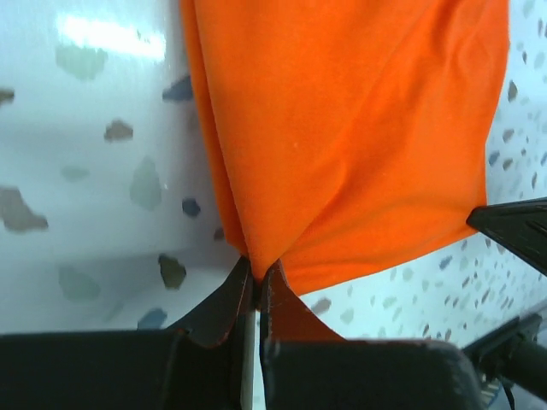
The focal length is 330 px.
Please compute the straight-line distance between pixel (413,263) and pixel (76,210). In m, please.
0.237m.
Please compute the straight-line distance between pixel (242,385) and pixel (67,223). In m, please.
0.093m.
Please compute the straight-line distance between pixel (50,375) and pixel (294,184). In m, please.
0.132m.
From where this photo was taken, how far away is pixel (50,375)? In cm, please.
3.0cm.
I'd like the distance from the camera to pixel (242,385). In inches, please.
2.7in.
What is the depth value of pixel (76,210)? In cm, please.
12.2cm.
